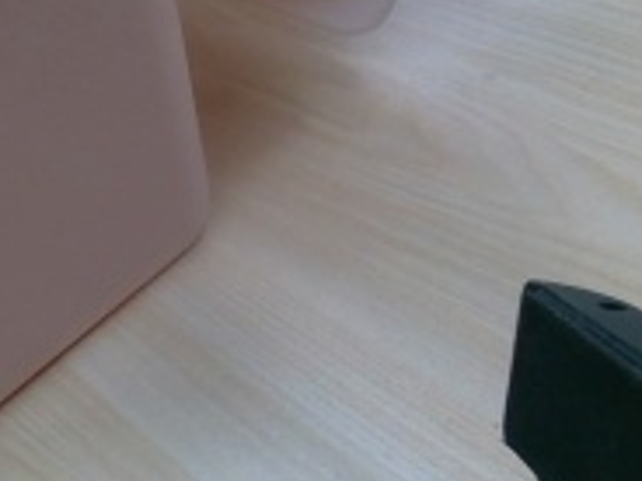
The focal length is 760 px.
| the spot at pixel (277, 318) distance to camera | 22.2 cm. |
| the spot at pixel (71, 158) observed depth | 18.0 cm. |
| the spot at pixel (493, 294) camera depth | 22.4 cm. |
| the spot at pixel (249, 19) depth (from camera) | 32.4 cm. |
